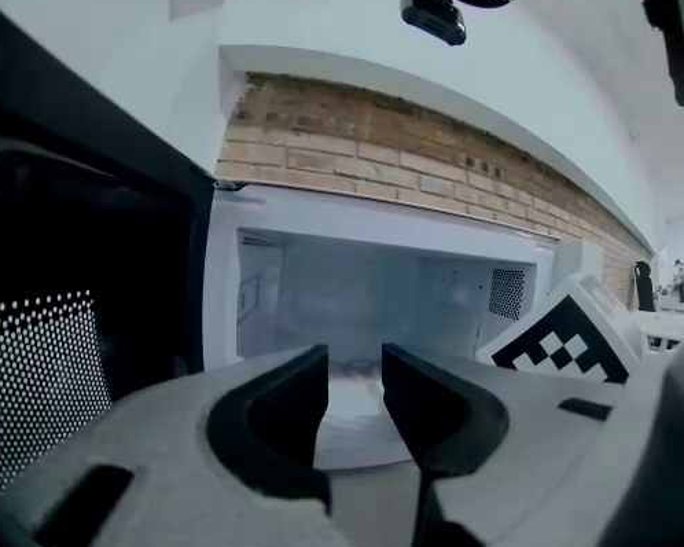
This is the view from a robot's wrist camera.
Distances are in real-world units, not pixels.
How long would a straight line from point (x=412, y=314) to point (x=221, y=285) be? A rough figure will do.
39 cm
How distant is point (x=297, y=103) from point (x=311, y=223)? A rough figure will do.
54 cm
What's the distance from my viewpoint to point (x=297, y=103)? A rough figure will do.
44 cm
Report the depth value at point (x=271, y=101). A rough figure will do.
43 cm
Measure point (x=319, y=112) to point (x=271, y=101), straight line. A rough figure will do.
14 cm
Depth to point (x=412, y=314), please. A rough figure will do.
43 cm
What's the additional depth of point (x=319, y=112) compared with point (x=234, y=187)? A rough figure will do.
34 cm
